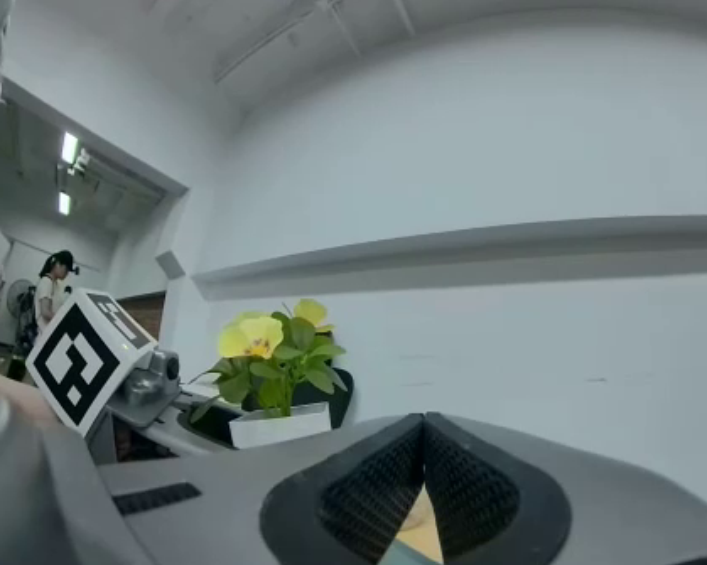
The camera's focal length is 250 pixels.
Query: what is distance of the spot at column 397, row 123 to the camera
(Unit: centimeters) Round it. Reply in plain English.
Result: The spot at column 397, row 123 sits 113 centimeters from the camera.
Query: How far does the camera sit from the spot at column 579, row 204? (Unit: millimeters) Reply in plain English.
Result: Measured from the camera, the spot at column 579, row 204 is 588 millimeters away.
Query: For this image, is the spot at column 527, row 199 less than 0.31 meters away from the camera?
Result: No.
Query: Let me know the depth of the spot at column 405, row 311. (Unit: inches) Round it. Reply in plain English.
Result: The spot at column 405, row 311 sits 39 inches from the camera.
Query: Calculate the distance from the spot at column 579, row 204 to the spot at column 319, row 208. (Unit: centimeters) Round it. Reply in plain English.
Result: The estimated distance from the spot at column 319, row 208 to the spot at column 579, row 204 is 108 centimeters.
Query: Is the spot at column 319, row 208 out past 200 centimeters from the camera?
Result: No.
